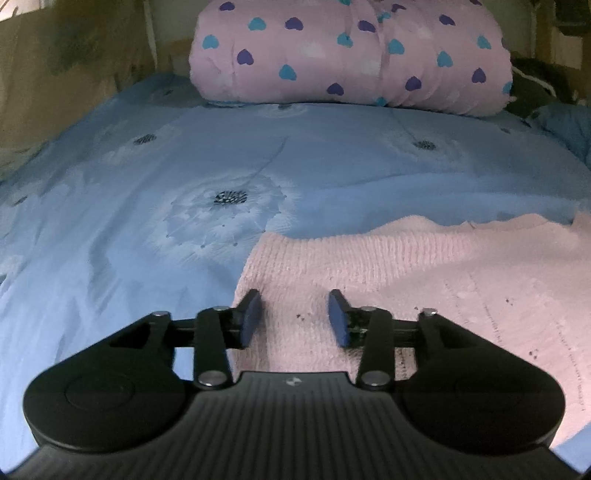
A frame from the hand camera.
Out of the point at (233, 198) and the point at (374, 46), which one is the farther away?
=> Of the point at (233, 198) and the point at (374, 46), the camera is farther from the point at (374, 46).
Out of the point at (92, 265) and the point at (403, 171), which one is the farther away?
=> Of the point at (92, 265) and the point at (403, 171), the camera is farther from the point at (403, 171).
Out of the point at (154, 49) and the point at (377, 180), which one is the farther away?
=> Of the point at (154, 49) and the point at (377, 180), the camera is farther from the point at (154, 49).
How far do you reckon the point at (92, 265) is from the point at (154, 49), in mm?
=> A straight line from the point at (92, 265) to the point at (154, 49) would be 1382 mm long.
